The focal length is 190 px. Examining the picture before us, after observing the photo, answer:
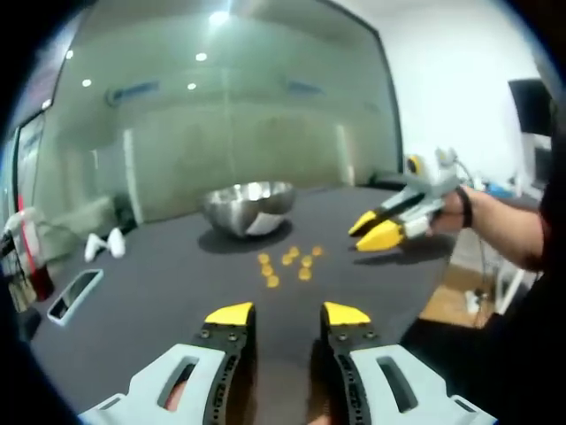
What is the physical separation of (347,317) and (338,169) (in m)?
1.031

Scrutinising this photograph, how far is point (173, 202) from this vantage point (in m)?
0.641

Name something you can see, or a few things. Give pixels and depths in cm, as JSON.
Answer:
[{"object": "QQ candy", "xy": [286, 264], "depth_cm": 26.3}, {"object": "stainless steel bowl", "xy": [248, 208], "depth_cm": 28.7}]

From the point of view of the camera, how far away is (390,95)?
1.204 m

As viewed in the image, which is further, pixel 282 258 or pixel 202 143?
pixel 202 143

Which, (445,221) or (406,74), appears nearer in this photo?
(445,221)

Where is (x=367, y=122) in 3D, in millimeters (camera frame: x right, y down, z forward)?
(542, -634, 1100)

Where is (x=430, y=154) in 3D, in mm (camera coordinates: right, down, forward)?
(189, -80, 188)

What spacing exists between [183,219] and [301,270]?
1.592 feet

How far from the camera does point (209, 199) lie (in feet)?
1.223

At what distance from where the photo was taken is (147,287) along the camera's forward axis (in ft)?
0.670

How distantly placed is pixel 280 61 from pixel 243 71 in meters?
0.218

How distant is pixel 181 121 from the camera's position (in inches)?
22.68

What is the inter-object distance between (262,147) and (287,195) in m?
0.535

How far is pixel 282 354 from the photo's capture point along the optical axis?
122 mm

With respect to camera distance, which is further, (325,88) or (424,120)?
(424,120)

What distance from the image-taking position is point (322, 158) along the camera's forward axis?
960mm

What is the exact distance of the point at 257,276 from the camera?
237 mm
